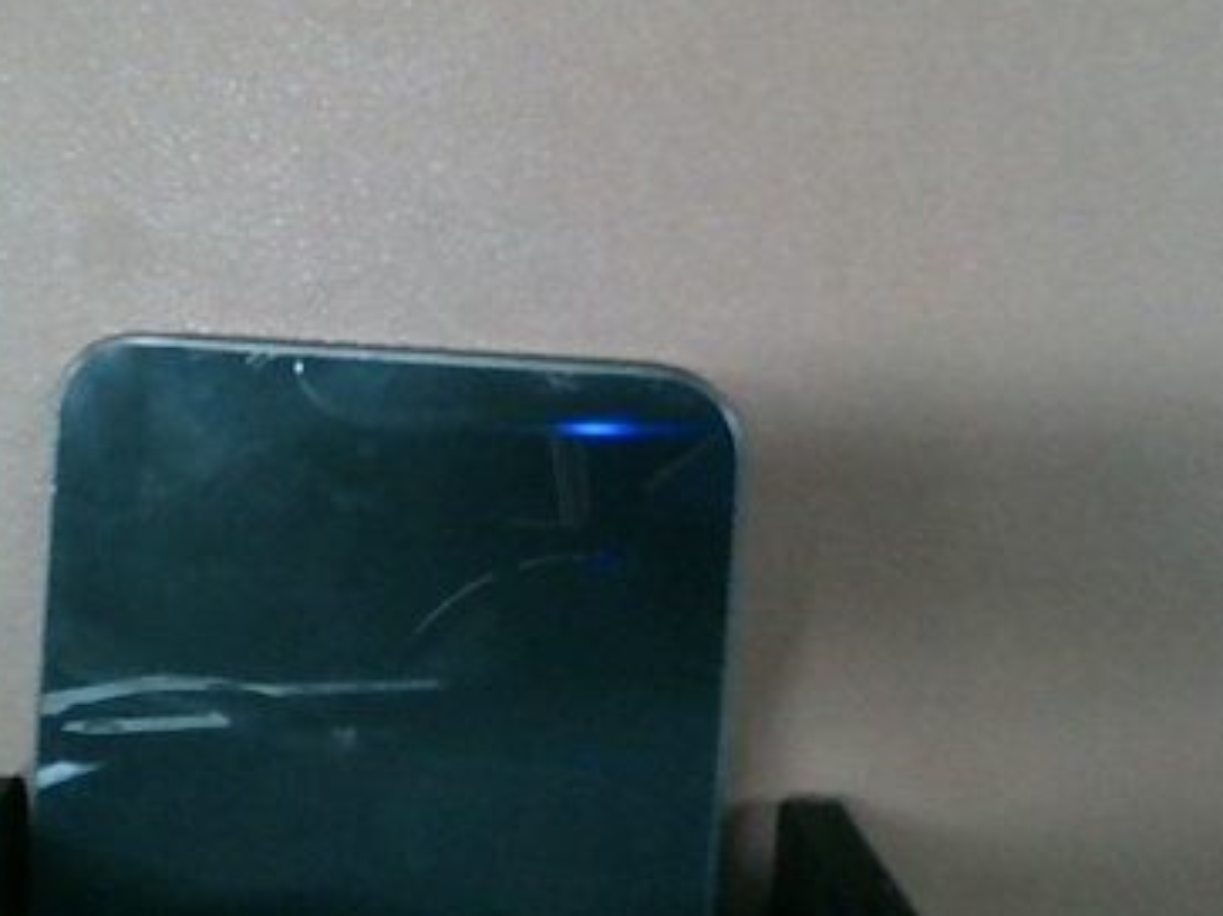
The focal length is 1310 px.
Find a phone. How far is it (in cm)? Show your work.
Pixel: (392, 617)
Opposite edges: (37, 726), (720, 765)
Size in pixels = √((720 − 37)² + (765 − 726)²) = 684 px
True size ≈ 7.3 cm
Distance = focal length × true size ÷ size in pixels = 1310 × 7.3 ÷ 684 = 14.0 cm
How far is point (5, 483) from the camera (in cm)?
15.8
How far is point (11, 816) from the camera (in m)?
0.144
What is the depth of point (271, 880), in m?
0.137
